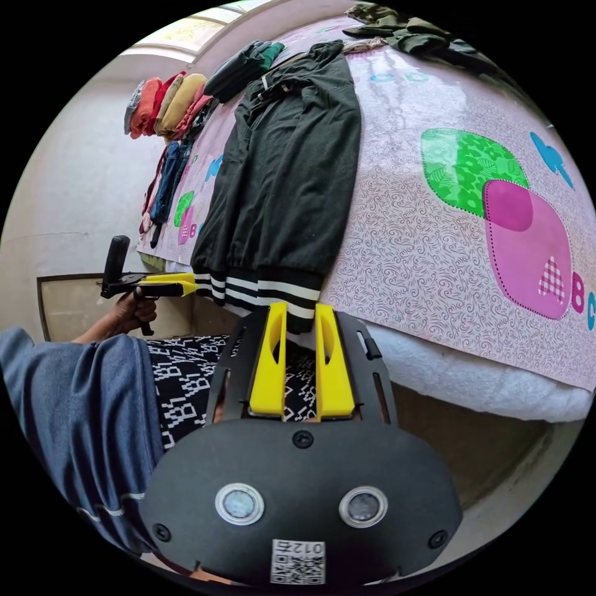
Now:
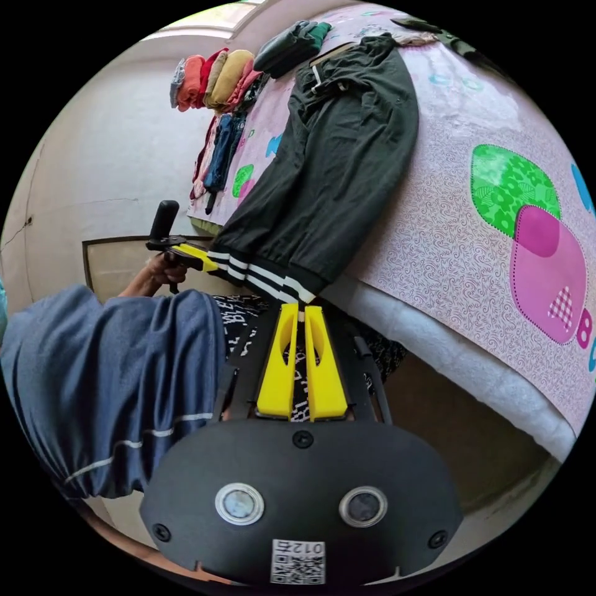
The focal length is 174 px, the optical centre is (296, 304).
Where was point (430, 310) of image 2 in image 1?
[400, 324]
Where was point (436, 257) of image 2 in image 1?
[395, 258]
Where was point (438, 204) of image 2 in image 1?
[389, 196]
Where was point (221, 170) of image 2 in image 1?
[165, 200]
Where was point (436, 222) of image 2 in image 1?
[389, 217]
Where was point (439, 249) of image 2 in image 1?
[398, 248]
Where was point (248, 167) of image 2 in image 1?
[189, 193]
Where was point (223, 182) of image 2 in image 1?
[167, 212]
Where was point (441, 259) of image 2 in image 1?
[403, 259]
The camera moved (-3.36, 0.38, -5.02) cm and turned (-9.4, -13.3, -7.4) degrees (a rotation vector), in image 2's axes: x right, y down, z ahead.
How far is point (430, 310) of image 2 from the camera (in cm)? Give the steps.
In image 1: (400, 324)
Lens distortion: too large to triangulate
Depth by eye ≈ 17.8 cm
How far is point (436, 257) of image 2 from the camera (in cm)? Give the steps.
In image 1: (395, 258)
Lens distortion: too large to triangulate
Depth by eye ≈ 17.0 cm
